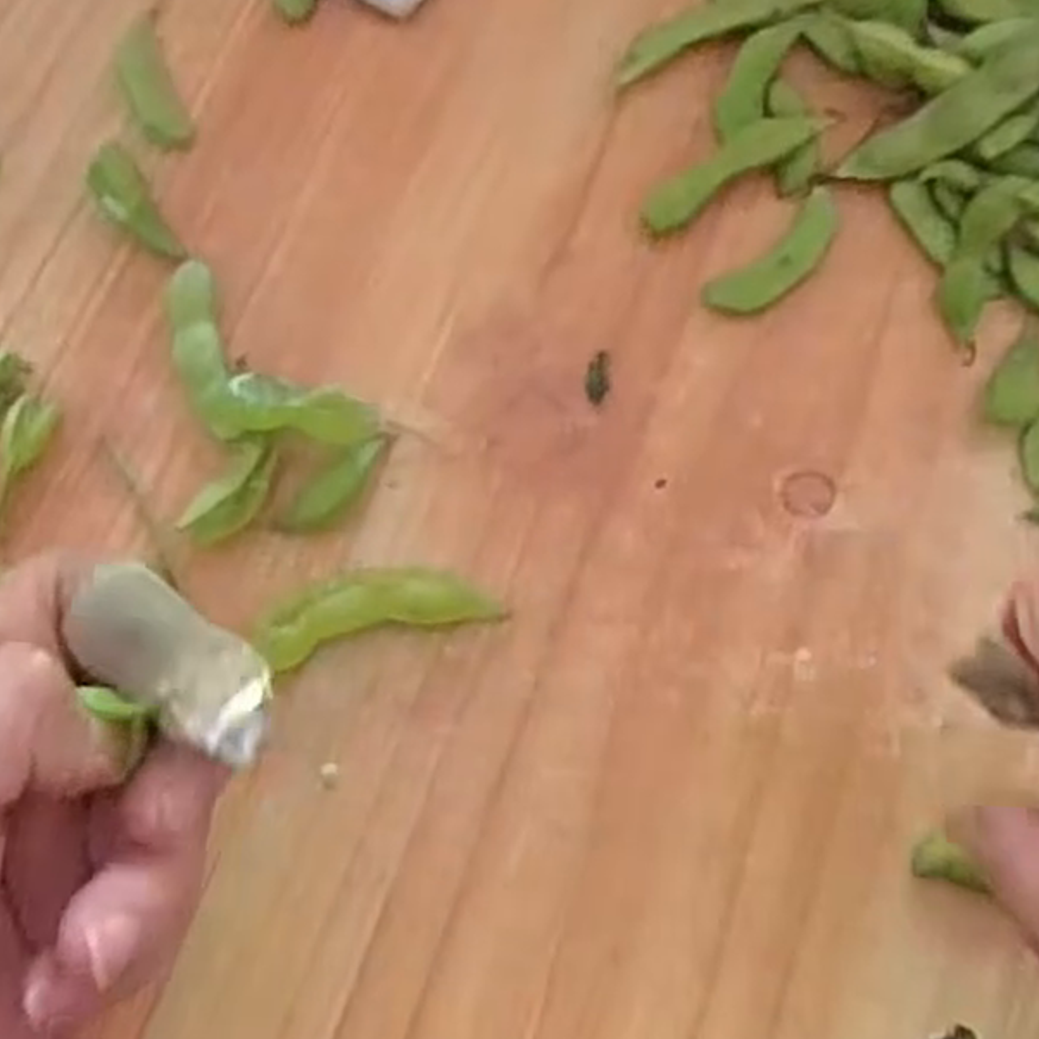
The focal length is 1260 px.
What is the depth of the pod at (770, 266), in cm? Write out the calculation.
Edges: (708, 309), (833, 198)
True size ~ 4.3 cm
Apparent size = sqrt((833 - 708)**2 + (309 - 198)**2) = 167 px
Distance = focal length * true size / apparent size = 1260 * 4.3 / 167 = 32.4 cm
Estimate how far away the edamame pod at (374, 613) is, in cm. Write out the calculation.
Edges: (254, 641), (476, 585)
True size ~ 5.3 cm
Apparent size = sqrt((476 - 254)**2 + (641 - 585)**2) = 229 px
Distance = focal length * true size / apparent size = 1260 * 5.3 / 229 = 29.2 cm
